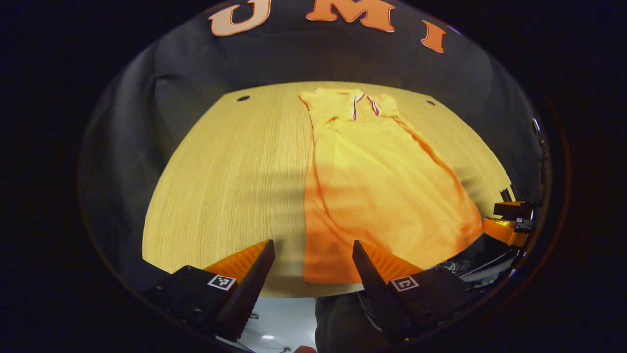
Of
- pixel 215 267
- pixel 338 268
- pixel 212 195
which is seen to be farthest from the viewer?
pixel 212 195

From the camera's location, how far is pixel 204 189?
10.01 inches

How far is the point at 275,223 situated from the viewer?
215 mm

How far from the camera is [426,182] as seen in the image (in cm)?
24.1

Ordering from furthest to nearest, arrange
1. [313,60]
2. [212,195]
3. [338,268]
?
[313,60] > [212,195] > [338,268]

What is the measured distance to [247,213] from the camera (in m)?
0.22

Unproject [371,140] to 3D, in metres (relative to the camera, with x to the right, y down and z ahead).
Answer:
(0.131, -0.097, 0.317)

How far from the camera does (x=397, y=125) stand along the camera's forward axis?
35.8cm

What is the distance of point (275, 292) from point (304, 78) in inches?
32.70

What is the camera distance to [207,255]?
0.18 metres

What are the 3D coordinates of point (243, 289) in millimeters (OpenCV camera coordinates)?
(-41, 74, 64)

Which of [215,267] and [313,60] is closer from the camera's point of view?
[215,267]

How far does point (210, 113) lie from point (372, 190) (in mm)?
635

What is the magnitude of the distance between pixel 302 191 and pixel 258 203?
75mm

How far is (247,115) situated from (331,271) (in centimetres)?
48.6

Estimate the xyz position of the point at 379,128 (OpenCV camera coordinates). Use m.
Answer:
(0.167, -0.143, 0.346)

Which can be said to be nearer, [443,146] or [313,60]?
[443,146]

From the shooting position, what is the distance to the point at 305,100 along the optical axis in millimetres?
445

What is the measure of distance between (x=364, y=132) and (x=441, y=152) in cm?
22.3

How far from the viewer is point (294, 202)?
0.774 feet

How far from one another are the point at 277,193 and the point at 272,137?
168 millimetres

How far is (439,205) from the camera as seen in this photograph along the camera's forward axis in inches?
8.25
